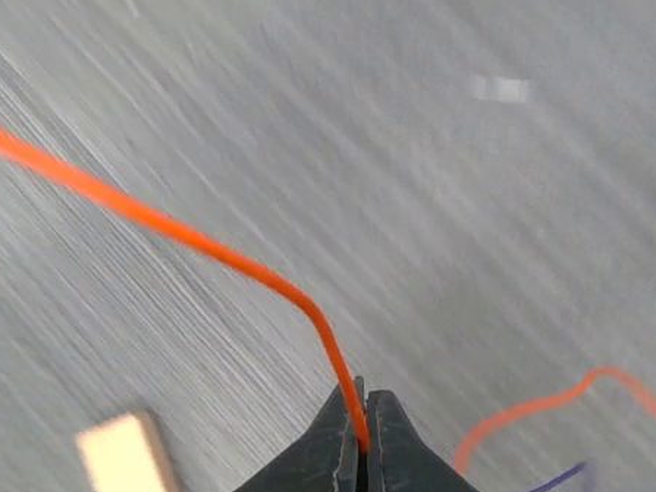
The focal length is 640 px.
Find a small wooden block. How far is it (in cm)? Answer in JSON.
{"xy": [128, 466], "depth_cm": 23.5}
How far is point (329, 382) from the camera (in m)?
0.249
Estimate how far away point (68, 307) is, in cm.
25.5
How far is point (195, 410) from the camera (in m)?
0.250
